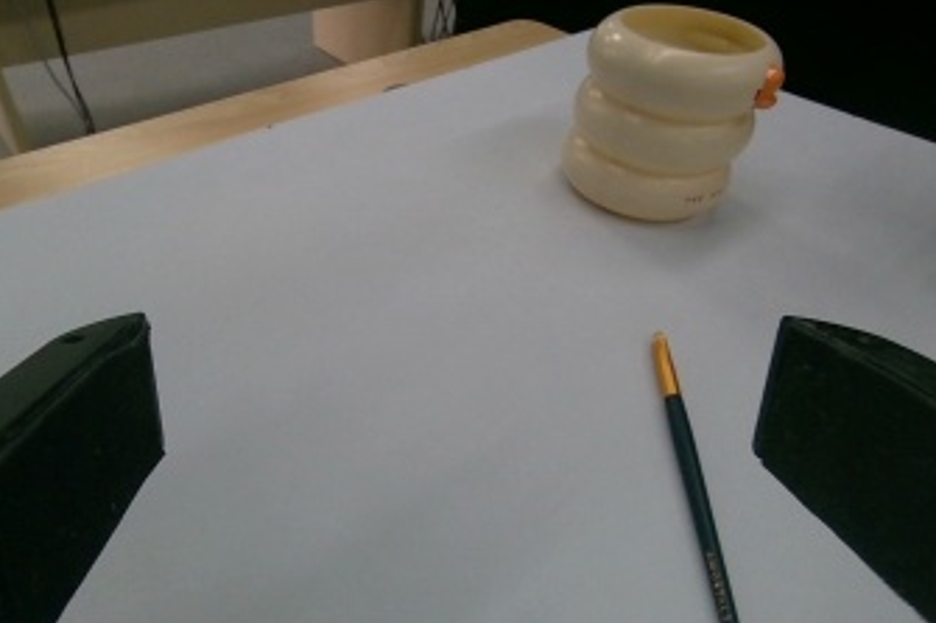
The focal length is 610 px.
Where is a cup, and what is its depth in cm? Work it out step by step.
Location: (671, 110)
Endpoints: (576, 93), (753, 133)
Apparent span = sqrt((753 - 576)**2 + (133 - 93)**2) = 181 px
Physical span ~ 10.0 cm
Distance = focal length * physical span / apparent span = 610 * 10.0 / 181 = 33.7 cm
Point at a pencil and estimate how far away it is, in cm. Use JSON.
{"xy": [691, 484], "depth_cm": 23.7}
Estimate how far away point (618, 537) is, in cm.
22.3
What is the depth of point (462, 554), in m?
0.216
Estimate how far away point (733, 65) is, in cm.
30.2
